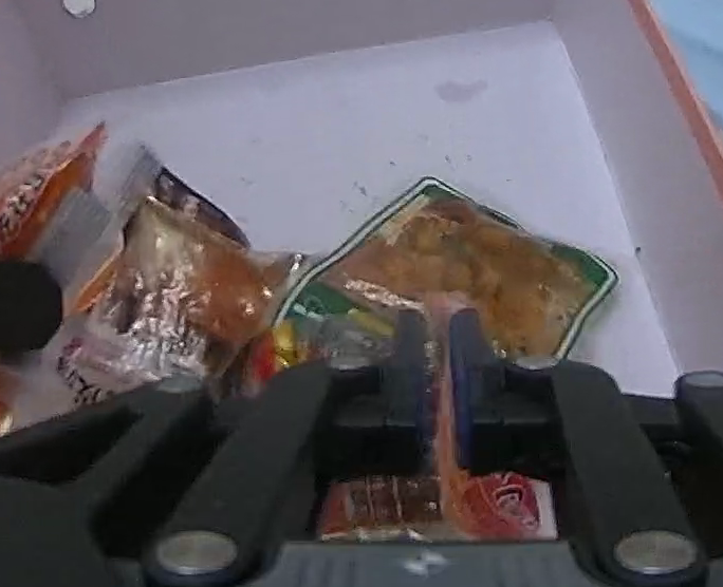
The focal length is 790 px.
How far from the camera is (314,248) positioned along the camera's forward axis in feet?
1.219

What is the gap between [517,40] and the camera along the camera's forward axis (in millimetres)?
418

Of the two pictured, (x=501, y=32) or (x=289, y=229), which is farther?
(x=501, y=32)

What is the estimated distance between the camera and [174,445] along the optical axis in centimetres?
8.4

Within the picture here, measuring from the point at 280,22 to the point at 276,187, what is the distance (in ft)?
0.321

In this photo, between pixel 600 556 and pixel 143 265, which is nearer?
pixel 600 556

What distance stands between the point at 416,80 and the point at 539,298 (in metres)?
0.171

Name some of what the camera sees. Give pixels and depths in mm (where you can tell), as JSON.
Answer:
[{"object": "foil packet", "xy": [180, 279], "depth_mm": 283}, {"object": "pink box", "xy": [640, 14], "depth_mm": 262}, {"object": "thin snack packet", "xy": [441, 498]}, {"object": "green-edged packet", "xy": [466, 264], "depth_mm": 301}]

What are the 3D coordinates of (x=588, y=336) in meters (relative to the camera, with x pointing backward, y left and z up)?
(-0.321, -0.094, -0.020)

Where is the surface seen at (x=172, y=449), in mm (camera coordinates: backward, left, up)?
(-83, 21, -17)

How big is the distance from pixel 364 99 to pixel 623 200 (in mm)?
151

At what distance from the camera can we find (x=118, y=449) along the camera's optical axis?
0.079m

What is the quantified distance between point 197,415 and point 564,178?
308 mm

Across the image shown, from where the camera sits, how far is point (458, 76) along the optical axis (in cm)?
41.2

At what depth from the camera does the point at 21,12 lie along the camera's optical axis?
390 millimetres

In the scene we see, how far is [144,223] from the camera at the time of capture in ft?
0.985

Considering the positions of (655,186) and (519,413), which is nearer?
(519,413)

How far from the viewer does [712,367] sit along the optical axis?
0.254 metres
